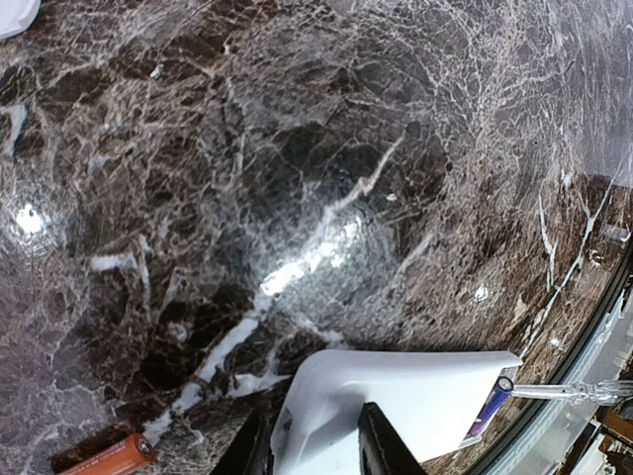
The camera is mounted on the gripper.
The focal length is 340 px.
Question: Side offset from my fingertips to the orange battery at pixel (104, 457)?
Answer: left: 63mm

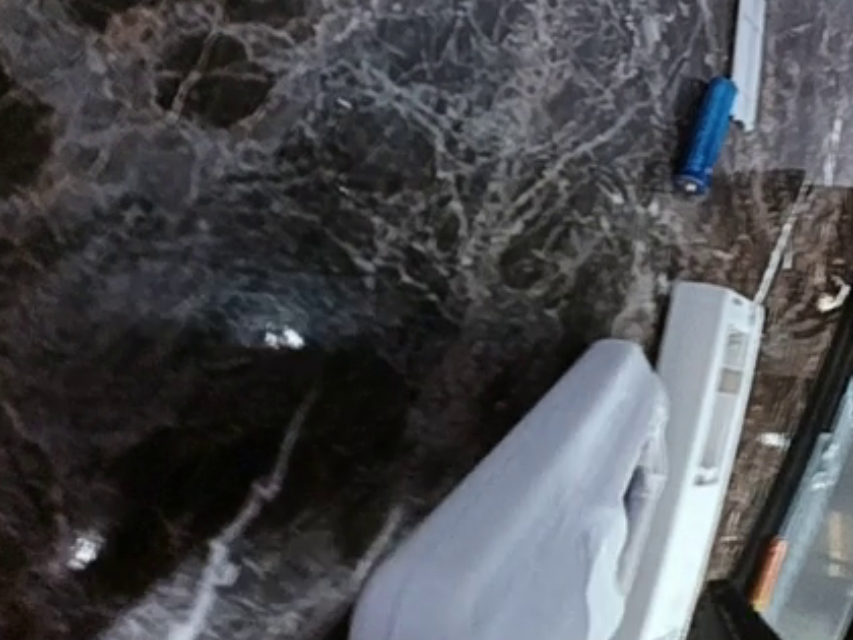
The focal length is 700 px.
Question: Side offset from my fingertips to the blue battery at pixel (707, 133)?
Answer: right: 51mm

